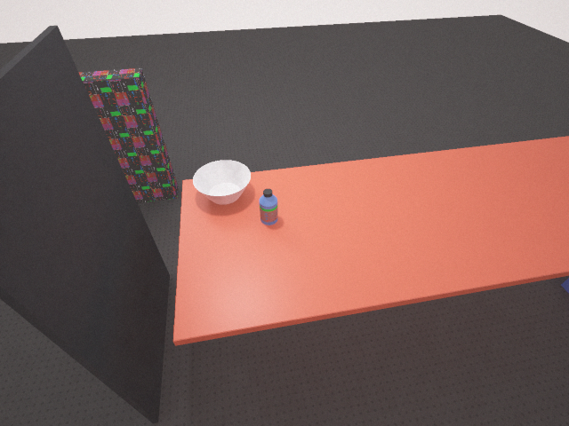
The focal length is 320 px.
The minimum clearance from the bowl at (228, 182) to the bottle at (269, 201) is 8.1 centimeters.
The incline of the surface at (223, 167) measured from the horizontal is 62°.
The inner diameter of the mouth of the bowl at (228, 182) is 20.3 centimeters.
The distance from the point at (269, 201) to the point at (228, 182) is 28.6 centimeters.
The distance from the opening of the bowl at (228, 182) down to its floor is 7.7 centimeters.
